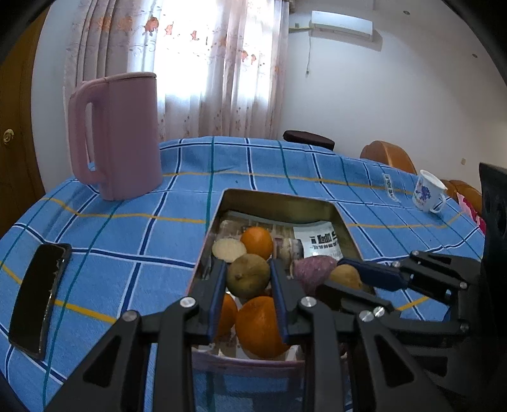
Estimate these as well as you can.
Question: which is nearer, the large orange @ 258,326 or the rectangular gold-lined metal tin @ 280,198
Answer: the large orange

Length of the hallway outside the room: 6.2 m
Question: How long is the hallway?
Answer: The hallway is 6.2 m long.

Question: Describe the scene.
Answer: A black gripper reaches toward a tin of fruit on a table with a blue checked cloth. A pink pitcher, a dark phone and a white cup are also on the table. Behind it are a curtained window, chairs and a wall-mounted air conditioner.

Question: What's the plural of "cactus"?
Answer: Cacti or cactuses.

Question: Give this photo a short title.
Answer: Robot Gripper Reaching for Fruit

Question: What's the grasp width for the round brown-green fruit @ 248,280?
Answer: approx. 0.025 m

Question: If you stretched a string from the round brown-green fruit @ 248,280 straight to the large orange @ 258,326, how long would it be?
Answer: approx. 0.034 m

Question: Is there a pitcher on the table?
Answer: Yes, a pink one.

